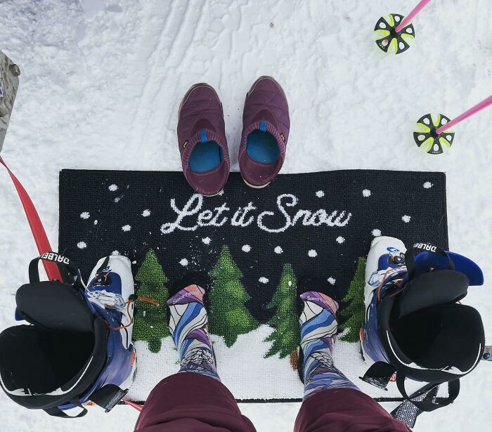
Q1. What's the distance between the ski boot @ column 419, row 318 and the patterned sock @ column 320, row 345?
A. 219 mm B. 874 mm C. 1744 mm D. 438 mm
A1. A. 219 mm

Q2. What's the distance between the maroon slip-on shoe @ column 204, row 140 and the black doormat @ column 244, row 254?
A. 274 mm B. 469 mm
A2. A. 274 mm

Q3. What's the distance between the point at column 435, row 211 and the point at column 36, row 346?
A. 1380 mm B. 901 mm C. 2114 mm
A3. B. 901 mm

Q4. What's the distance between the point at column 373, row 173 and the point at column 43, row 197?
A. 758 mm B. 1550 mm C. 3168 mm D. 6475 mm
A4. A. 758 mm

